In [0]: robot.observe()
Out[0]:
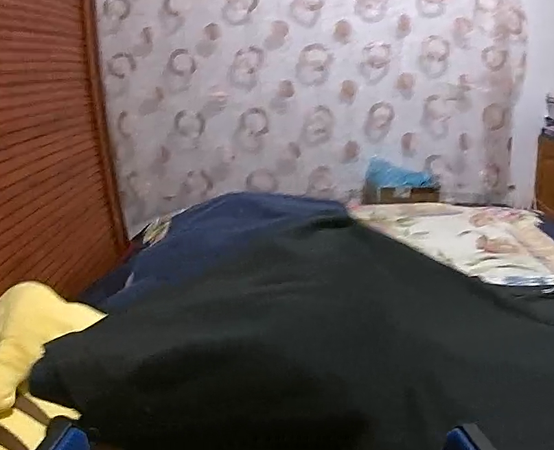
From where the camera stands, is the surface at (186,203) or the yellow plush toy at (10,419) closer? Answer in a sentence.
The closer one is the yellow plush toy at (10,419).
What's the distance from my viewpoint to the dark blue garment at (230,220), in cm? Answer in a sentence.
It's about 31.8cm away.
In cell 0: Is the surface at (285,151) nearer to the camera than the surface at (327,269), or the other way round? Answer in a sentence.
The surface at (327,269) is nearer the lens.
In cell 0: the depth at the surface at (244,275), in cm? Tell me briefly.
Somewhere near 22.8cm.
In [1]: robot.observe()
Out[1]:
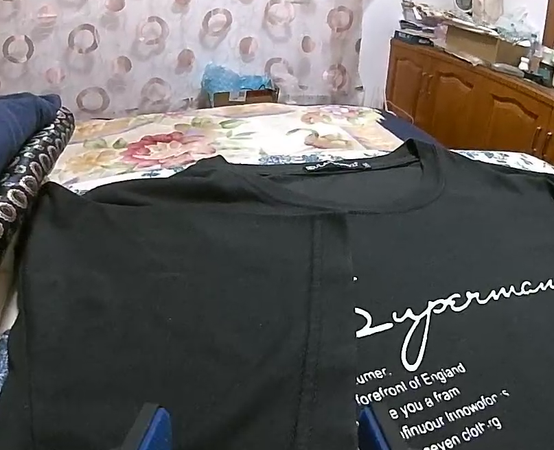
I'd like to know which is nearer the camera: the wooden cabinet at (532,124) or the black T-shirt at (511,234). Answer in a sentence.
The black T-shirt is closer.
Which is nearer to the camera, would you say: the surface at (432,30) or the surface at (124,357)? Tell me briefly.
The surface at (124,357), it seems.
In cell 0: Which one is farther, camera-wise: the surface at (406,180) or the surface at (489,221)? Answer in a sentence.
I think the surface at (406,180).
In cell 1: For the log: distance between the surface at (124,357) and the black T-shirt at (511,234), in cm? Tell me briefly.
Roughly 27.9cm in a straight line.
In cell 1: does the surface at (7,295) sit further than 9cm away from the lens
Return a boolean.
True
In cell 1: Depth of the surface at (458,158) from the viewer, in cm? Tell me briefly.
Around 39.3cm.
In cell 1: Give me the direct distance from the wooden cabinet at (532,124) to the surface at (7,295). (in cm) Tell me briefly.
169.3cm or so.
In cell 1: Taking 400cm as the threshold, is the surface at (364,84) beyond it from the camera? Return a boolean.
False
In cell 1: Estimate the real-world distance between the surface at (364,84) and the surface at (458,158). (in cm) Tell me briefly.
Looks like 203.9cm.
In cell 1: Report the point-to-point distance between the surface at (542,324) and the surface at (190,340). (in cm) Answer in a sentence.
It's about 19.4cm.
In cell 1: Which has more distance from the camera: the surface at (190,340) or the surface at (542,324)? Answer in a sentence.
That would be the surface at (542,324).
